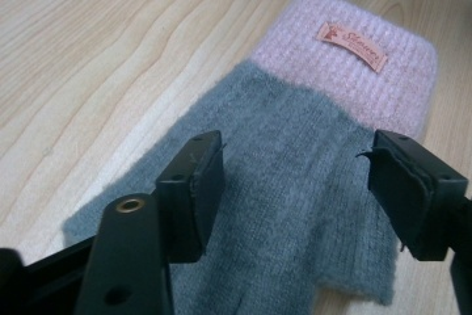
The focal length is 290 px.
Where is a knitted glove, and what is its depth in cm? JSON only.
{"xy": [306, 210], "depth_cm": 11.4}
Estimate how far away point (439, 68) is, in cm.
18.3
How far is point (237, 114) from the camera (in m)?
0.131
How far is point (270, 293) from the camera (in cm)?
10.1
